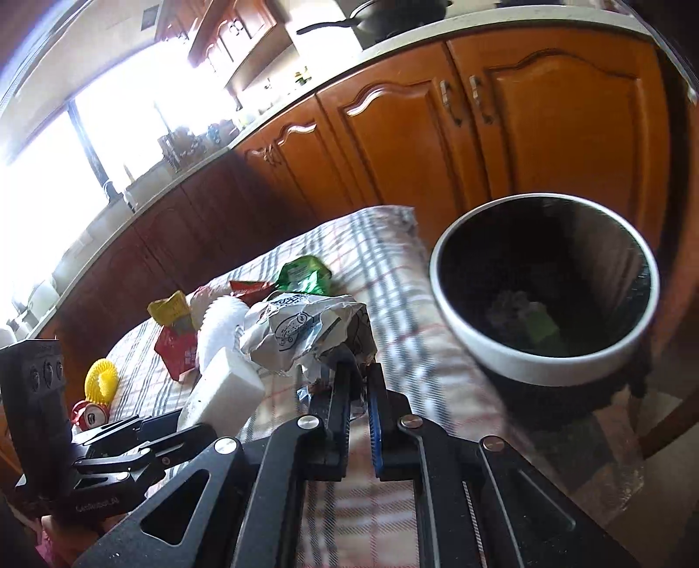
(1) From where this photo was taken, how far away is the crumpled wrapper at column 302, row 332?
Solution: 114 mm
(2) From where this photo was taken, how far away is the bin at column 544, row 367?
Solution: 121 mm
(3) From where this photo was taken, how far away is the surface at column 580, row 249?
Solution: 213 mm
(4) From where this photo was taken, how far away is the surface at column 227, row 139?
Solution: 1512 mm
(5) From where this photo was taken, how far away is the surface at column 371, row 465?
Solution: 137 mm
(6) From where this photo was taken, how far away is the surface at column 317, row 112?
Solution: 710 mm
